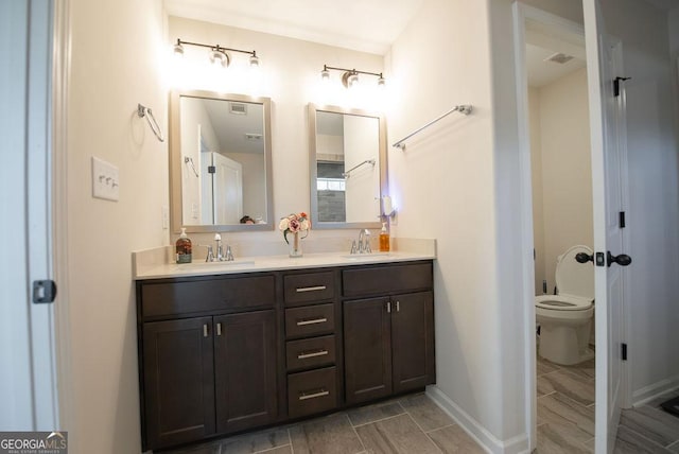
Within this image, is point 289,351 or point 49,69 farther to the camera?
point 289,351

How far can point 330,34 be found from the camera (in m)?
2.01

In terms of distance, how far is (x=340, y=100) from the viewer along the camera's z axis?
214 centimetres

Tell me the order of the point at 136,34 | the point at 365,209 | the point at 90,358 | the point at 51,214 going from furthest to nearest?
the point at 365,209 → the point at 136,34 → the point at 90,358 → the point at 51,214

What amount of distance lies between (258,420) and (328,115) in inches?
80.4

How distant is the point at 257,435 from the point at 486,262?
4.92 feet

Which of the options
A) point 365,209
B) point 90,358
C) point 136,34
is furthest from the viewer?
point 365,209

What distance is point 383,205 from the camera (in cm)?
218

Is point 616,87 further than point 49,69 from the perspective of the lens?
Yes

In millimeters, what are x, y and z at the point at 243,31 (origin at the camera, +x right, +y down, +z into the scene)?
(-693, -1412, 1913)

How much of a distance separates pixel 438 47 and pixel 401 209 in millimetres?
1069

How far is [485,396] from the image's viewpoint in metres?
1.32

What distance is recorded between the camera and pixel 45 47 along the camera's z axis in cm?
66

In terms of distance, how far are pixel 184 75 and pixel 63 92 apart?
1.34 meters

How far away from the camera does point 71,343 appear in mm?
724

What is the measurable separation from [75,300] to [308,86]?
75.2 inches

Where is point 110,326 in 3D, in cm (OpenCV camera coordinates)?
(-83, 36, 97)

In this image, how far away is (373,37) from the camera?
206cm

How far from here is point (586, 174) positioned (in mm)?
2400

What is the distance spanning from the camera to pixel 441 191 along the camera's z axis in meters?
1.61

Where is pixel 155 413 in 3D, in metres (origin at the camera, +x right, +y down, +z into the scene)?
(-0.85, 0.86, 1.22)

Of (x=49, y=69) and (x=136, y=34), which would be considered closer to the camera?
(x=49, y=69)

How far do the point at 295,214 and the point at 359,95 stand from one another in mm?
1132
